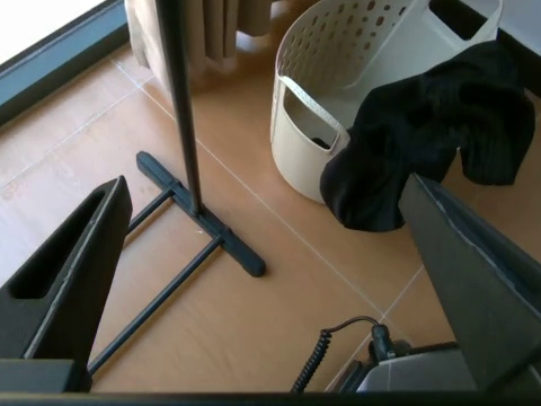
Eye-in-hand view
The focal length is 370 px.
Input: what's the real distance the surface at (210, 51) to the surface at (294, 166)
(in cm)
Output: My estimate is 41.8 cm.
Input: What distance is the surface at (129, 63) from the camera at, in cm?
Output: 100.3 cm from the camera.
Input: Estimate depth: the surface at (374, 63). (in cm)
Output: About 92.9 cm from the camera.
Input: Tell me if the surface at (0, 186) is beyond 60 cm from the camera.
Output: Yes.
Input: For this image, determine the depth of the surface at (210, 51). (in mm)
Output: 966 mm, roughly.
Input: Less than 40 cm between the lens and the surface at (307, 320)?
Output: No.
